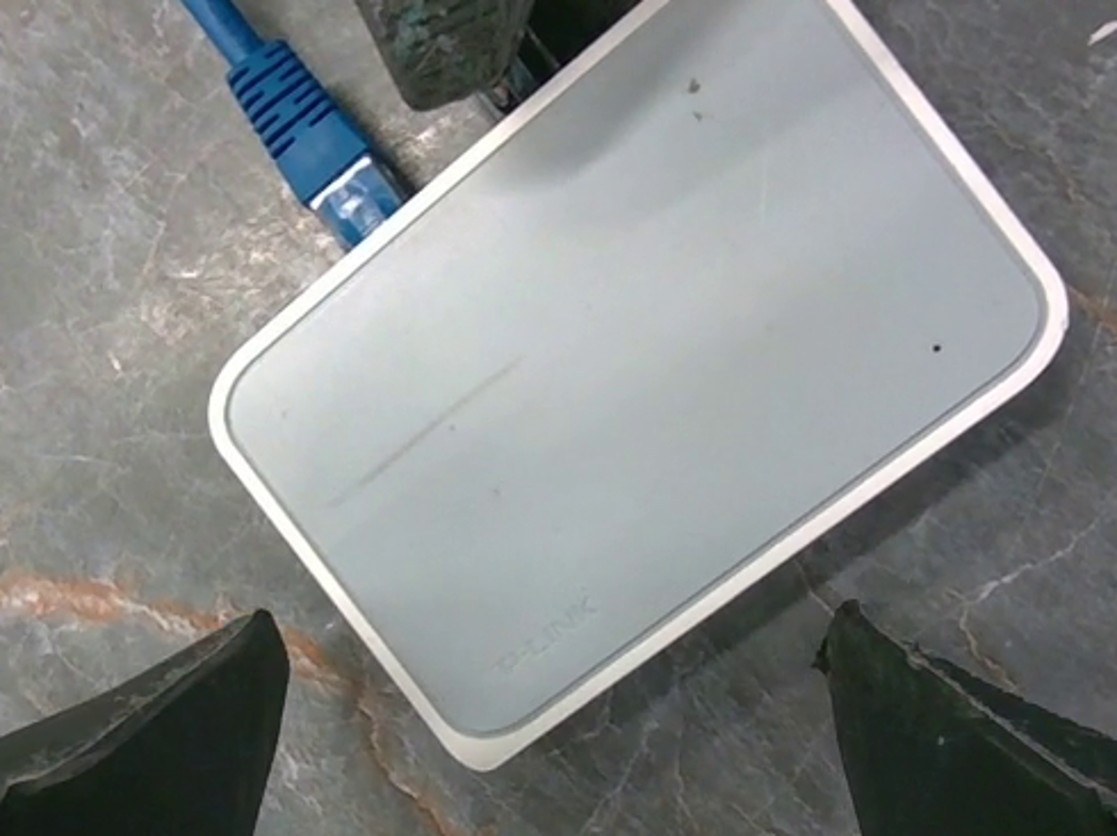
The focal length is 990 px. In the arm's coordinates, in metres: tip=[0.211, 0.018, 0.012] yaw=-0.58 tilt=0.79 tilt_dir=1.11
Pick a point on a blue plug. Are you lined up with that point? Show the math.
Blue plug: at (302, 133)
Going straight down, the gripper lands at: (554, 633)
Gap right in the image ≈ -0.037 m
Gap up in the image ≈ 0.074 m
Image right, in the arm's axes = (cos(yaw), sin(yaw)) = (cos(-0.58), sin(-0.58)) = (0.836, -0.548)
Image up, in the arm's axes = (-sin(yaw), cos(yaw)) = (0.548, 0.836)
Move = gap right * image right + gap up * image up = -0.037 * (0.836, -0.548) + 0.074 * (0.548, 0.836) = (0.010, 0.082) m
New position = tip + move = (0.211, 0.018) + (0.010, 0.082) = (0.221, 0.100) m
Distance to move = sqrt(0.010^2 + 0.082^2) = 0.083 m
Lined up (within 0.02 m)? 0.083 >= 0.02, so no
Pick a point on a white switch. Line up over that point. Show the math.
White switch: at (641, 406)
Going straight down, the gripper lands at: (554, 633)
Gap right in the image ≈ 0.014 m
Gap up in the image ≈ 0.034 m
Image right, in the arm's axes = (cos(yaw), sin(yaw)) = (cos(-0.58), sin(-0.58)) = (0.836, -0.548)
Image up, in the arm's axes = (-sin(yaw), cos(yaw)) = (0.548, 0.836)
Move = gap right * image right + gap up * image up = 0.014 * (0.836, -0.548) + 0.034 * (0.548, 0.836) = (0.030, 0.021) m
New position = tip + move = (0.211, 0.018) + (0.030, 0.021) = (0.241, 0.039) m
Distance to move = sqrt(0.030^2 + 0.021^2) = 0.037 m
Lined up before moving (within 0.02 m)? 0.037 >= 0.02, so no
